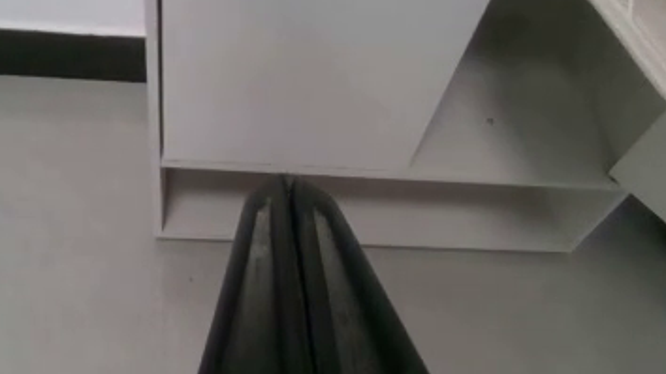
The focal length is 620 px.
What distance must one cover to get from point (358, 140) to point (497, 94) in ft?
0.574

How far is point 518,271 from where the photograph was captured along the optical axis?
2.138ft

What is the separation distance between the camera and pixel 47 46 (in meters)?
0.622

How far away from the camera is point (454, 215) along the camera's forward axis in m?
0.654

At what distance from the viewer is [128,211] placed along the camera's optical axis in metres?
0.580

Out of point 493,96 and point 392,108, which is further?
point 493,96

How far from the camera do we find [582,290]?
65.6cm

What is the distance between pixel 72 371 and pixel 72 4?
363mm

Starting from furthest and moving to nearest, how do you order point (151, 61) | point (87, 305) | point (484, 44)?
point (484, 44)
point (87, 305)
point (151, 61)

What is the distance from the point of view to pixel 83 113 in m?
0.632

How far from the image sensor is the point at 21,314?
494 mm

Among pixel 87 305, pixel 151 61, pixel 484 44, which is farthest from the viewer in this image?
pixel 484 44

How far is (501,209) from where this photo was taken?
669 millimetres

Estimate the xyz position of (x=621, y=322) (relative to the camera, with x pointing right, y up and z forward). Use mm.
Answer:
(278, -134, 645)

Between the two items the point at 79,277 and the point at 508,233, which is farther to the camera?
the point at 508,233

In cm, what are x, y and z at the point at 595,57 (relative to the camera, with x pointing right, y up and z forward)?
(23.4, 11.7, 61.1)

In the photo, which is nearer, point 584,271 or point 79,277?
point 79,277

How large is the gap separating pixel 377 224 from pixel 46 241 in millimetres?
321

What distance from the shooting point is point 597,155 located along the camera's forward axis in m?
0.579

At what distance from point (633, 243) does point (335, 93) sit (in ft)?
1.393

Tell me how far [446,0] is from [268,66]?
0.119m

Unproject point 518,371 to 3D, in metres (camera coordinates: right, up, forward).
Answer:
(0.165, -0.169, 0.585)

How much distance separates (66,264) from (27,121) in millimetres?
179
